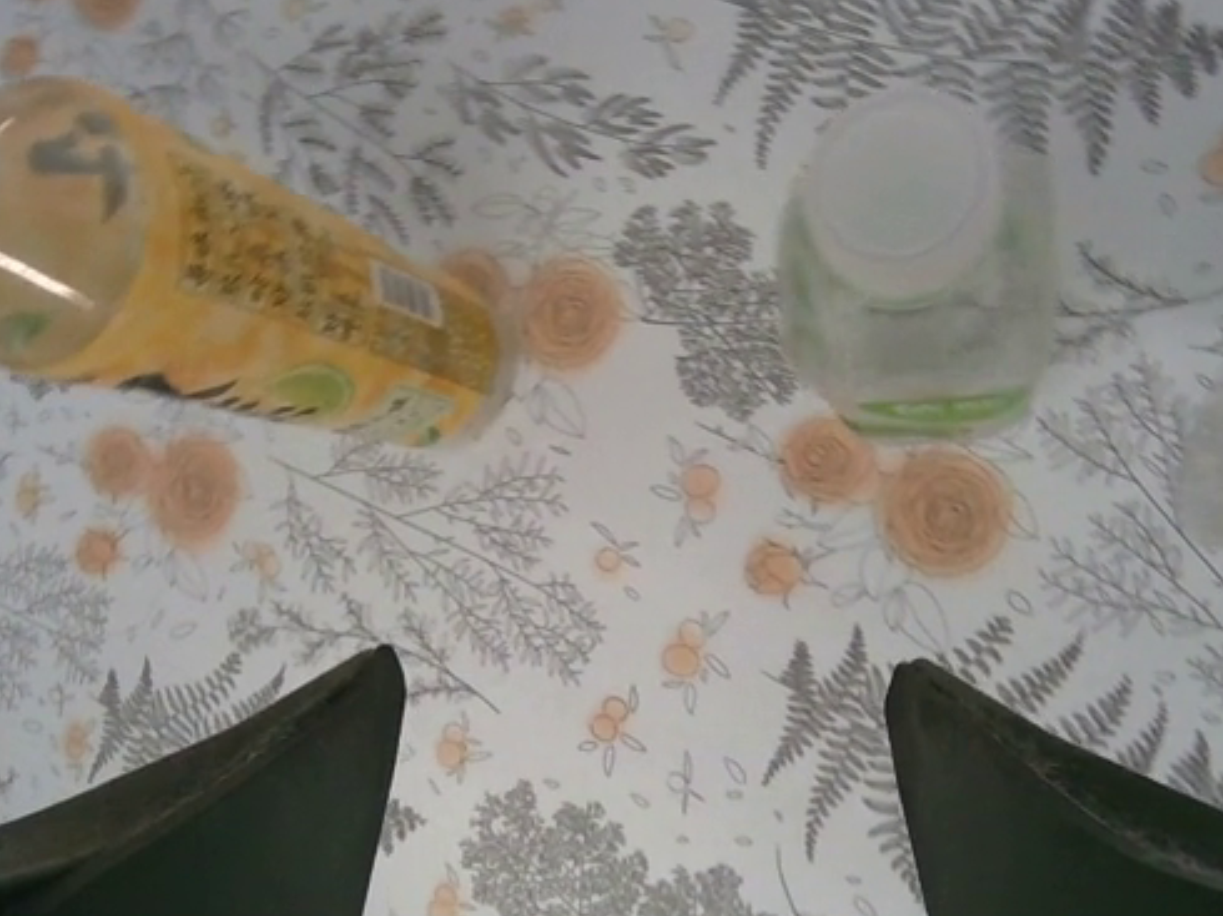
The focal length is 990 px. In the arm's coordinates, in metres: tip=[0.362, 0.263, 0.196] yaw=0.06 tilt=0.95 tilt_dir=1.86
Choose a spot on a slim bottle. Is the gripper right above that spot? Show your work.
Slim bottle: at (91, 248)
Where the gripper would land: (820, 631)
Offset right in the picture: about -0.114 m
Offset up in the picture: about 0.080 m
Picture right, in the arm's axes = (cos(yaw), sin(yaw)) = (cos(0.06), sin(0.06)) = (0.998, 0.060)
Picture up, in the arm's axes = (-sin(yaw), cos(yaw)) = (-0.060, 0.998)
Move = offset right * picture right + offset up * picture up = -0.114 * (0.998, 0.060) + 0.080 * (-0.060, 0.998) = (-0.119, 0.073) m
Target = tip + move = (0.362, 0.263) + (-0.119, 0.073) = (0.243, 0.336) m
Length of the move = sqrt((-0.119)^2 + 0.073^2) = 0.140 m
Lined up (within 0.02 m)? 0.140 >= 0.02, so no
